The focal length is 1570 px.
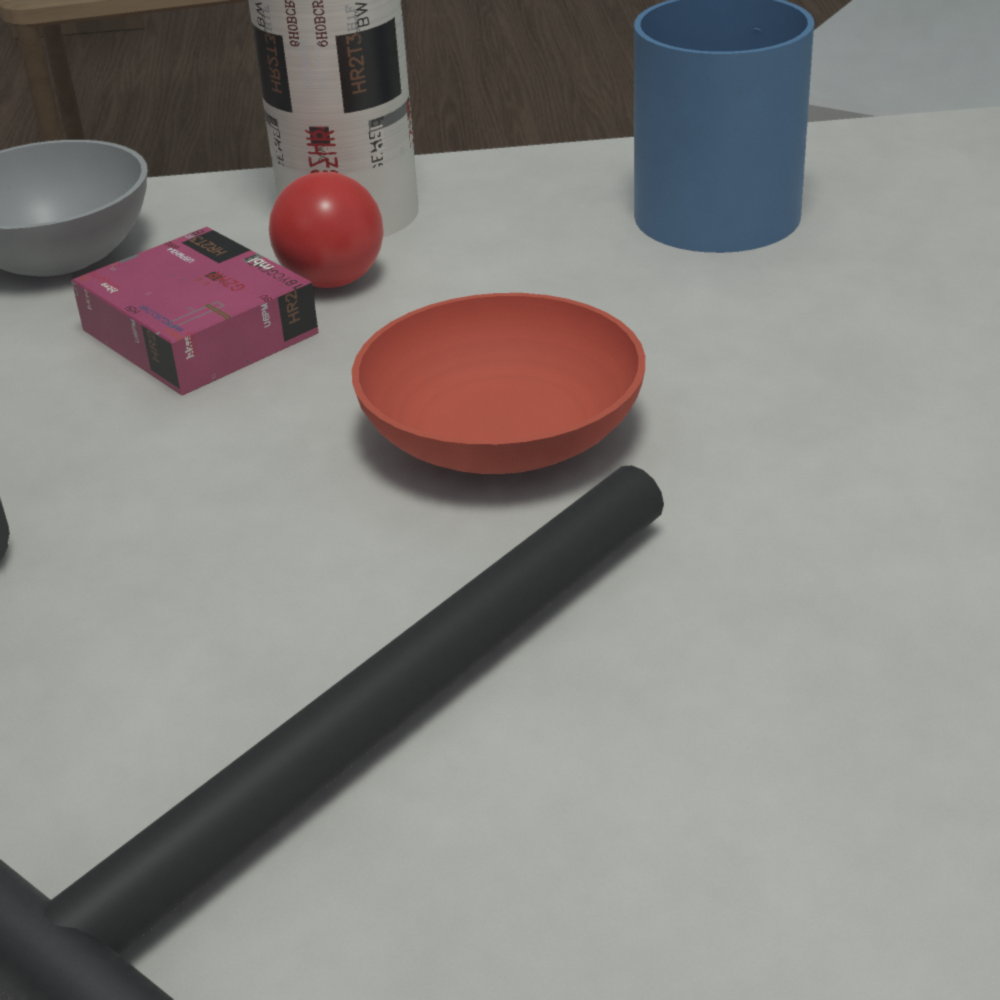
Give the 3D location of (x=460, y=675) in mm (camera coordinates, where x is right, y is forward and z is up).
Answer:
(-13, 534, -60)

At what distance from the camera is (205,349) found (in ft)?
2.32

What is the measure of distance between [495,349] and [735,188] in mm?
164

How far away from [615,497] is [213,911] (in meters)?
0.21

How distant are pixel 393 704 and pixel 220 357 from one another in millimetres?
261

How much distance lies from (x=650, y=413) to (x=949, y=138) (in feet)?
1.11

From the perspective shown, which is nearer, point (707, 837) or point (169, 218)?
point (707, 837)

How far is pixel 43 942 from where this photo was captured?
42.8 cm

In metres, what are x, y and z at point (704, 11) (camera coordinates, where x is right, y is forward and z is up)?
(0.106, 0.811, 0.253)

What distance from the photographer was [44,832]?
49.7 cm

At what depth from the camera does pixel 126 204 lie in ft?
2.60

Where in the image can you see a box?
(196, 308)

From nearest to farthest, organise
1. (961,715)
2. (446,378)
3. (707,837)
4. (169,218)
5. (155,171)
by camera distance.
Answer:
(707,837) < (961,715) < (446,378) < (169,218) < (155,171)

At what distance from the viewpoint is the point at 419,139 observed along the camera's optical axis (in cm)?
268.3

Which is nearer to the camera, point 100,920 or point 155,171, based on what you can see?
point 100,920

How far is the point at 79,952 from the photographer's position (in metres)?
0.42

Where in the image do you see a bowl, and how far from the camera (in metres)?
(64,193), 0.858 metres

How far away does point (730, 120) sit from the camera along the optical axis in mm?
757

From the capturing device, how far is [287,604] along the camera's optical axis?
1.918 feet
